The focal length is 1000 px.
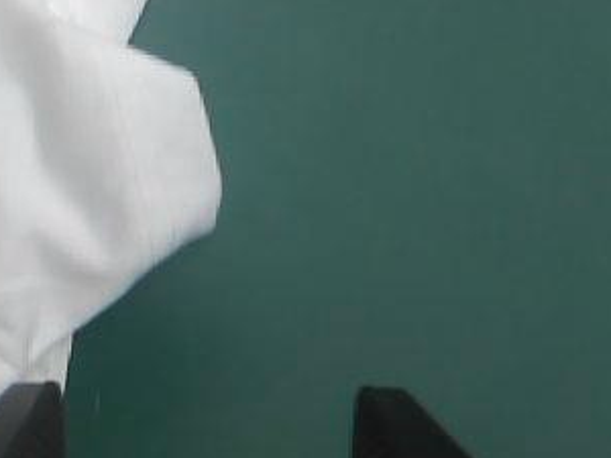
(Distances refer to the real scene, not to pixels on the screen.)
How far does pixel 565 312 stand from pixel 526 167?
0.041 metres

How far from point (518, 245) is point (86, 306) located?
11.9 cm

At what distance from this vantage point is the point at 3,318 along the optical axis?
249mm

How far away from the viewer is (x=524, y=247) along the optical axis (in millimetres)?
285

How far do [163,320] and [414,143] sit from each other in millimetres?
83

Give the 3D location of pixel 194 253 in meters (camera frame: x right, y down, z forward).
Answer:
(-0.029, 0.006, 0.264)

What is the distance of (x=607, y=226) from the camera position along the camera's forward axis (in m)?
0.291

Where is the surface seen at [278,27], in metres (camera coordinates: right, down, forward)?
(-0.007, -0.054, 0.270)

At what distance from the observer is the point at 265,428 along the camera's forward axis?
0.879 ft

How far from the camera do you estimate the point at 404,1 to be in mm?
278

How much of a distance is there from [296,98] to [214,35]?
0.028 m

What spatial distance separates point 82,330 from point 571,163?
0.465ft

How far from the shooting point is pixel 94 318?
10.12 inches

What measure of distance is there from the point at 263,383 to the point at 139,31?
0.099m

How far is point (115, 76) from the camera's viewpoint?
0.248 metres

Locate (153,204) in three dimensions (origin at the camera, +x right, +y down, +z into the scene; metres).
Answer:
(-0.038, -0.006, 0.251)

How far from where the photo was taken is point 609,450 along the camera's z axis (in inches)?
11.43

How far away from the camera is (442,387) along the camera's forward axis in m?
0.279
